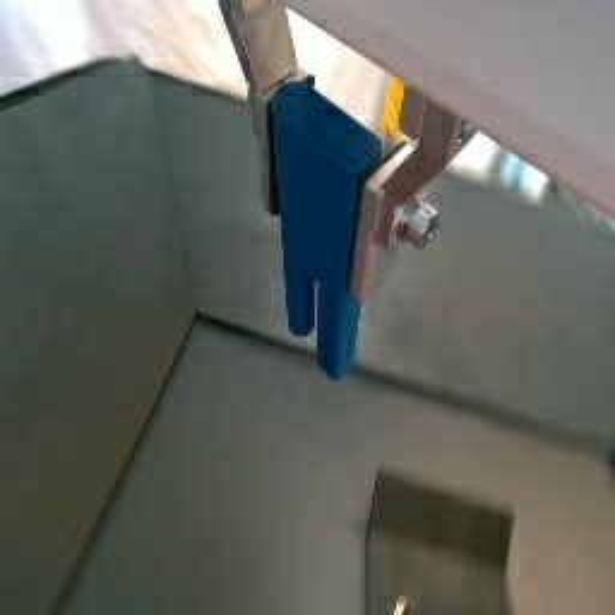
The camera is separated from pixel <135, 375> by 332 millimeters.
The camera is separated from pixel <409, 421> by 406 millimeters.
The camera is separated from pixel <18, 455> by 238 millimeters.
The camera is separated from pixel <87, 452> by 278 millimeters.
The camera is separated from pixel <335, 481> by 342 millimeters.
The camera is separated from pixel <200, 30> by 489 millimeters.
